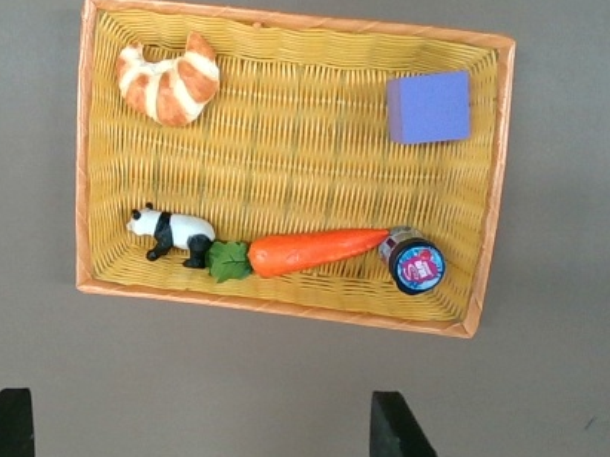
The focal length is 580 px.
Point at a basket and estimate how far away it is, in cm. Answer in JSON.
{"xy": [290, 150], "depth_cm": 60.0}
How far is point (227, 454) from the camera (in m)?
0.657
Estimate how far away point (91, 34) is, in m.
0.542
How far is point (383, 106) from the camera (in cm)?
58.6
